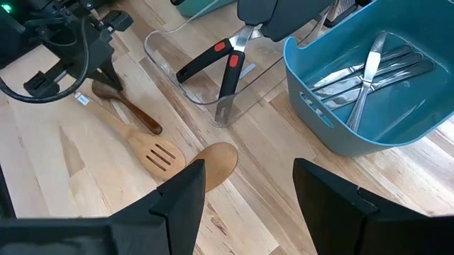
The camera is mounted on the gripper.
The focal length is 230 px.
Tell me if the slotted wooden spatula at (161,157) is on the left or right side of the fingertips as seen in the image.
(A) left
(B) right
(A)
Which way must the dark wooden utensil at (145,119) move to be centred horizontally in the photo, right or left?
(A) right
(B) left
(A)
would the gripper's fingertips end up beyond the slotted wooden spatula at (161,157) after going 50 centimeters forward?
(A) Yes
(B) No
(A)
